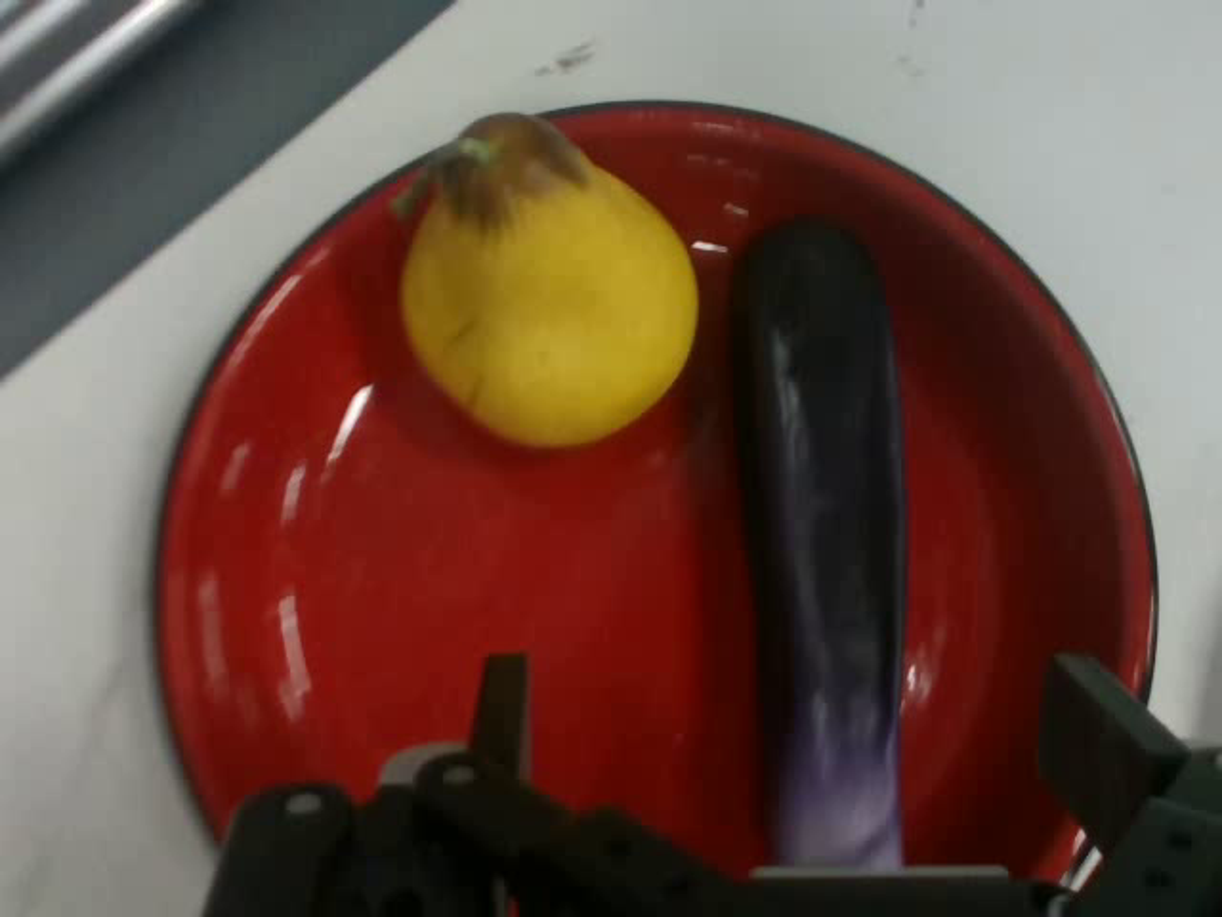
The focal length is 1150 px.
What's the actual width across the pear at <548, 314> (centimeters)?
Looks like 7.5 cm.
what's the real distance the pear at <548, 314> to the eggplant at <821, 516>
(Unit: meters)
Best guess: 0.078 m.
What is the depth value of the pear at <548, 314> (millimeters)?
The depth is 248 mm.
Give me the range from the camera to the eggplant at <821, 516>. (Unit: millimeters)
That's 266 mm.
